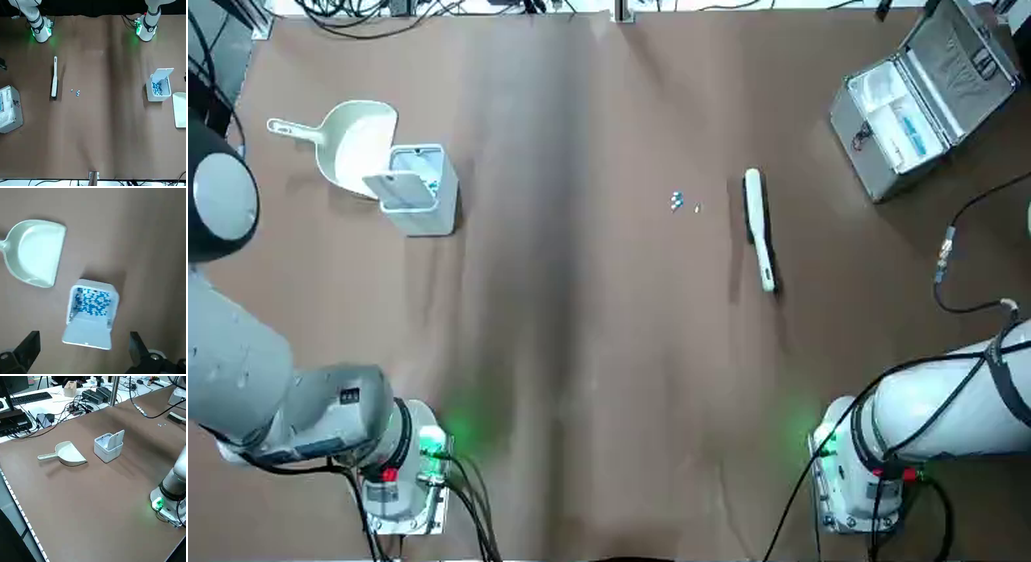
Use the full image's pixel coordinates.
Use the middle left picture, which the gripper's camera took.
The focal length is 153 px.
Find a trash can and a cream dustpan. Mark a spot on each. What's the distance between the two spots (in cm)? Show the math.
Trash can: at (91, 314), depth ≈ 60.1 cm
Cream dustpan: at (38, 252), depth ≈ 55.8 cm
Difference in the image plane ≈ 30.3 cm
Depth difference = 60.1 - 55.8 = 4.3 cm
Distance = √(difference in the image plane² + depth difference²) = √(30.3² + 4.3²) = 30.6 cm
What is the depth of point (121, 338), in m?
0.631
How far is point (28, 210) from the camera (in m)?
0.524
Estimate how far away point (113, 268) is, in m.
0.563
